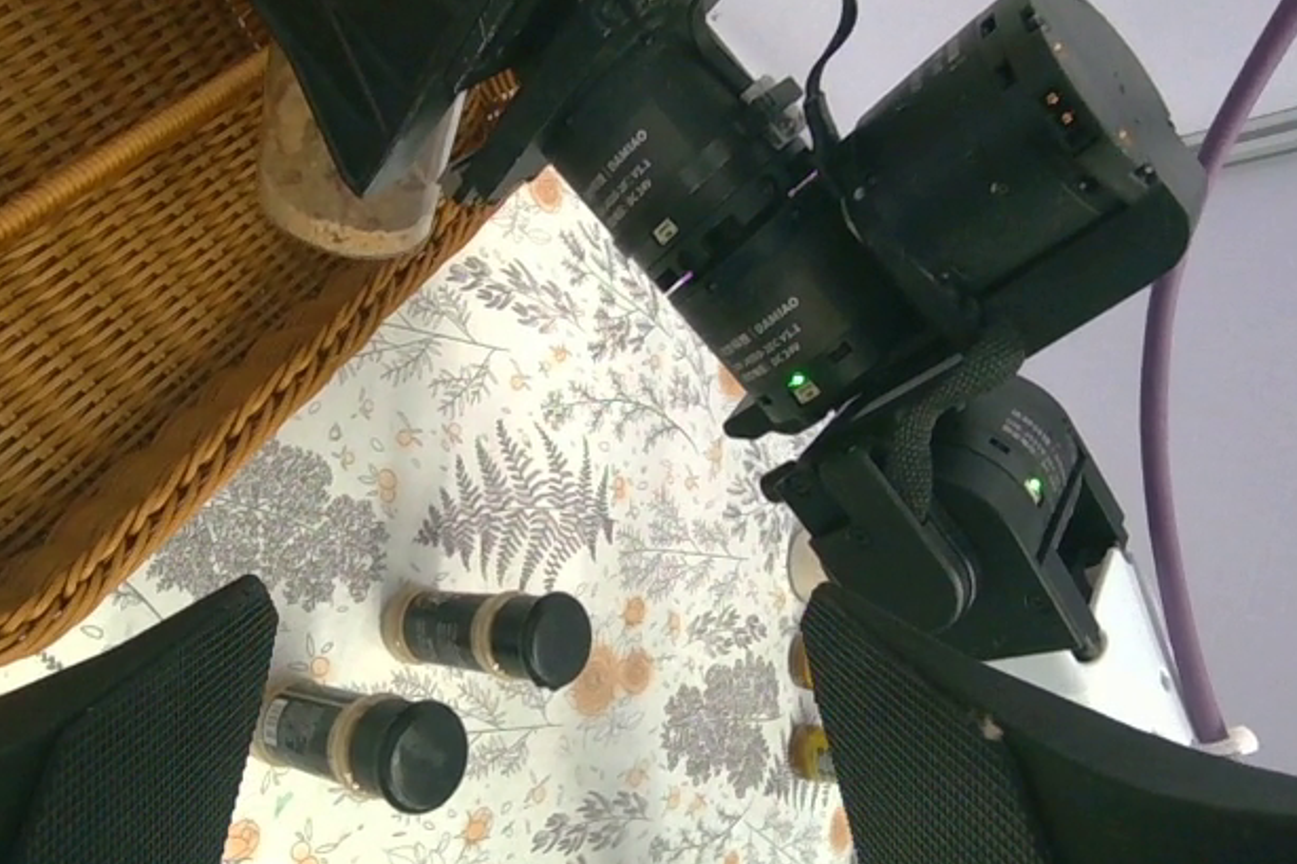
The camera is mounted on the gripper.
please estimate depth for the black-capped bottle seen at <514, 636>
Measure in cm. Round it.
About 38 cm from the camera.
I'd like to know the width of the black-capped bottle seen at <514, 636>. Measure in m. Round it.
Approximately 0.03 m.
